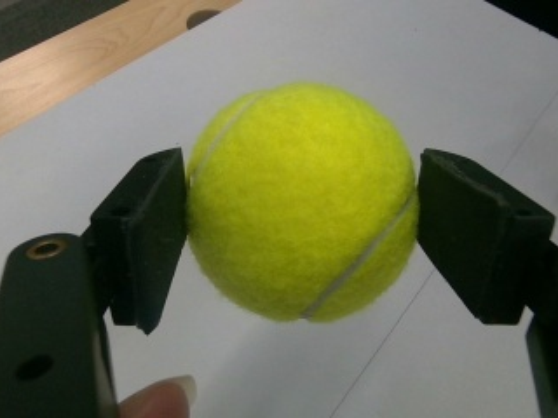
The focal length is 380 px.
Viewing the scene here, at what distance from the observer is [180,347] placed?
221mm

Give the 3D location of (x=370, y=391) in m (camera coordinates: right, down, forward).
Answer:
(0.054, 0.107, 0.222)

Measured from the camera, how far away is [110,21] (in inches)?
15.33

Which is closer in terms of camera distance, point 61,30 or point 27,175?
point 27,175

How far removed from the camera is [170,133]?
11.62 inches

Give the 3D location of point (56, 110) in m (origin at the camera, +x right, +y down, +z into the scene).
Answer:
(-0.175, -0.078, 0.295)

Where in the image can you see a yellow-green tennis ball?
(302,201)

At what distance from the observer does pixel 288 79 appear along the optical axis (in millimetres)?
340

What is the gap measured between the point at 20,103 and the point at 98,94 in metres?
0.082

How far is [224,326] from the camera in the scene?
22.9 centimetres

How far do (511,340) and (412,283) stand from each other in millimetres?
72

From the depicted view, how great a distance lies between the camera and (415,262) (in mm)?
268

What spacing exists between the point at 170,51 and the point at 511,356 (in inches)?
14.01

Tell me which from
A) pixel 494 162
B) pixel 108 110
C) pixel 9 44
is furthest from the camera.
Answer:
pixel 9 44

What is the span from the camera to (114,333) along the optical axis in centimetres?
22.0

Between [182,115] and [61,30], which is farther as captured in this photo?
[61,30]

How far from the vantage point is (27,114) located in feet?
1.057

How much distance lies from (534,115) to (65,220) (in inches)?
16.10
